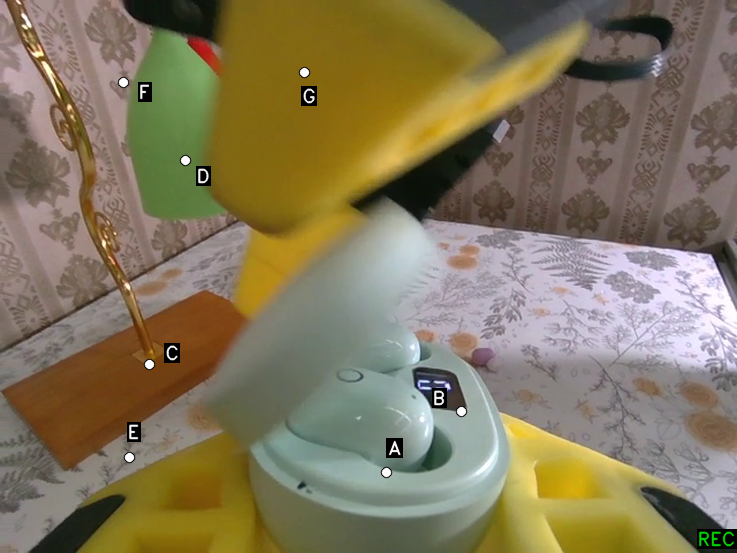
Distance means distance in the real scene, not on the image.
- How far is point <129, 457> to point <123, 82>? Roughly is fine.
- 463mm
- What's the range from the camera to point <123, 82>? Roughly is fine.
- 564mm
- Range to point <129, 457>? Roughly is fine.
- 343mm
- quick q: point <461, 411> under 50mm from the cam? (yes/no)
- no
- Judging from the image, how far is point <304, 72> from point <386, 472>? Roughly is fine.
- 49mm
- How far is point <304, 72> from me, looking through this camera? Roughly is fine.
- 53mm
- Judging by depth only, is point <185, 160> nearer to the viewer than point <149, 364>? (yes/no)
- yes
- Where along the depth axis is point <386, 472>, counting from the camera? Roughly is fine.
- 54mm
